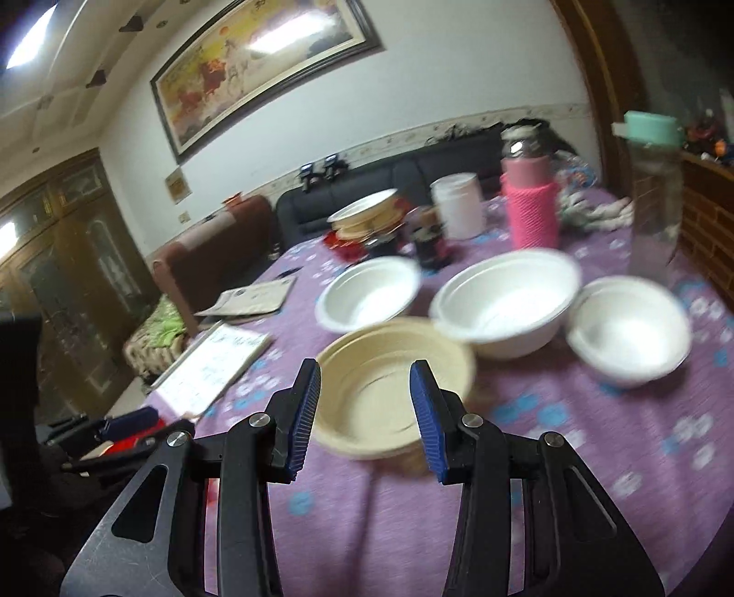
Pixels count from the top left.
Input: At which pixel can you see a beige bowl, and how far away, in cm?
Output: x=399, y=348, 27.8 centimeters
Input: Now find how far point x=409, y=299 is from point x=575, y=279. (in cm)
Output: roughly 17.3 centimeters
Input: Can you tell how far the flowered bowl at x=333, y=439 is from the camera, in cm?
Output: not in frame
